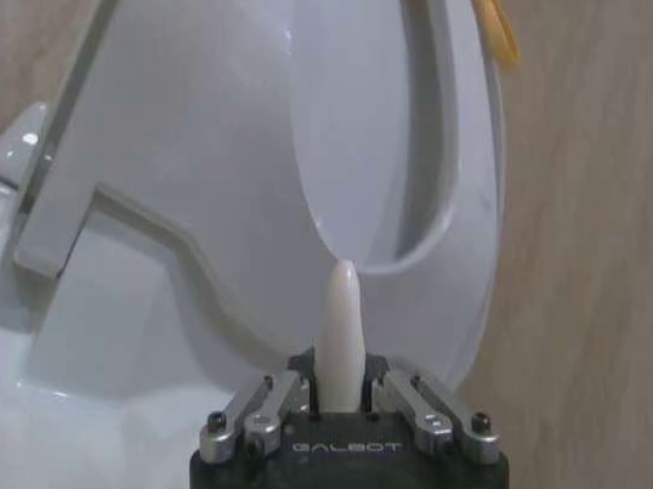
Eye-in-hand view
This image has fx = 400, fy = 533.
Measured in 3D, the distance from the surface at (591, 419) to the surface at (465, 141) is 34 centimetres.
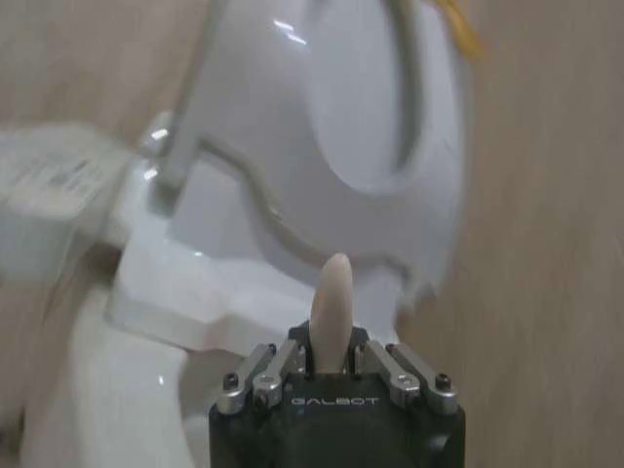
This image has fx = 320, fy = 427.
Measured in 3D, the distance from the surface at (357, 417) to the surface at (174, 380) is 20 centimetres.
